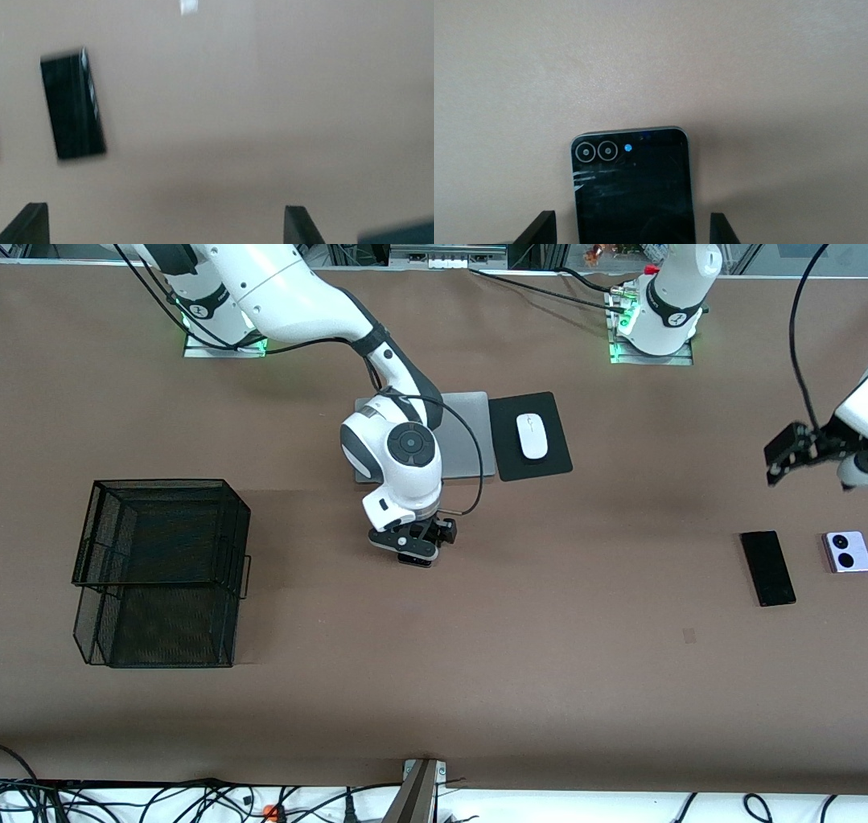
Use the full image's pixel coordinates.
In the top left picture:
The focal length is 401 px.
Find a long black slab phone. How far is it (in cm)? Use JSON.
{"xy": [73, 104], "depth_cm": 57.7}
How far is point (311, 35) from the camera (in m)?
0.558
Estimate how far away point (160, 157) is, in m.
0.575
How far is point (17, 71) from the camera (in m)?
0.588
